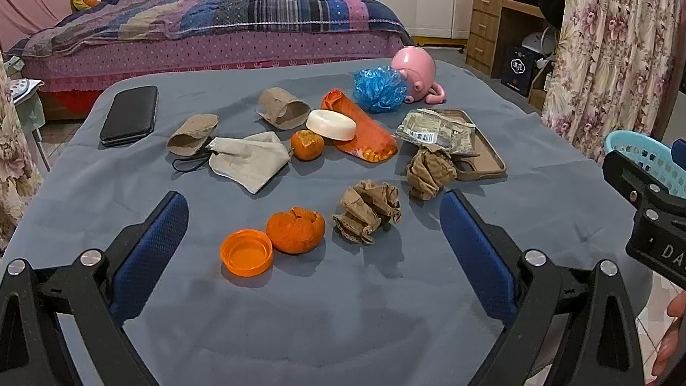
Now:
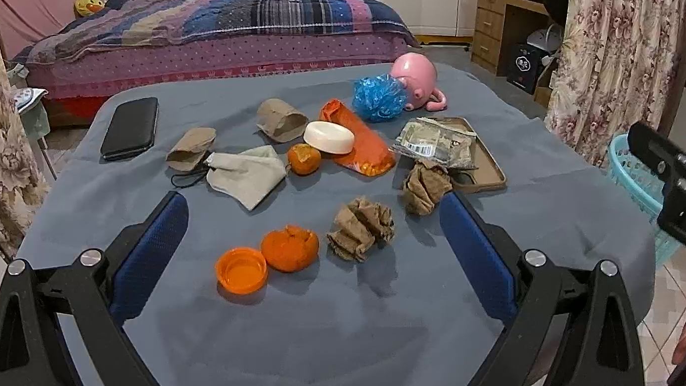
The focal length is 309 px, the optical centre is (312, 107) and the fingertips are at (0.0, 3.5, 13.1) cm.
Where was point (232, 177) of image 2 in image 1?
[235, 162]
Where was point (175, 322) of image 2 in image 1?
[177, 309]
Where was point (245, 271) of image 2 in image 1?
[250, 254]
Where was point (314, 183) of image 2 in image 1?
[317, 169]
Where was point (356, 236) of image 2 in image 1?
[362, 218]
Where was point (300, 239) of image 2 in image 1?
[307, 220]
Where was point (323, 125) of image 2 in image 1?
[325, 112]
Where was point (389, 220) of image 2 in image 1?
[395, 201]
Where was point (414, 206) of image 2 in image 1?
[418, 190]
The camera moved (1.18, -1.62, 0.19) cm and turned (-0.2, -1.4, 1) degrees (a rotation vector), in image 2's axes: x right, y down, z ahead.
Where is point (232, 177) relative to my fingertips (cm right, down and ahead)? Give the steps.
Same point in image 1: (235, 162)
Lens distortion: too large to triangulate
Depth by eye: about 31.0 cm
Right of the camera: about -8.3 cm
Down from the camera: about 7.3 cm
From the fingertips = (right, down, depth) - fingertips = (-8.3, 7.3, 31.0) - (0.0, 3.5, 13.1) = (-8.3, 3.8, 17.9) cm
Between the fingers? no
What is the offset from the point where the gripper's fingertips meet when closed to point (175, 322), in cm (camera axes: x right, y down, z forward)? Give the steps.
Same point in image 1: (177, 309)
Lens distortion: too large to triangulate
Depth by eye: about 16.7 cm
Right of the camera: about -9.9 cm
Down from the camera: about 15.6 cm
From the fingertips = (right, down, depth) - fingertips = (-9.9, 15.6, 16.7) - (0.0, 3.5, 13.1) = (-9.9, 12.1, 3.6) cm
Between the fingers? no
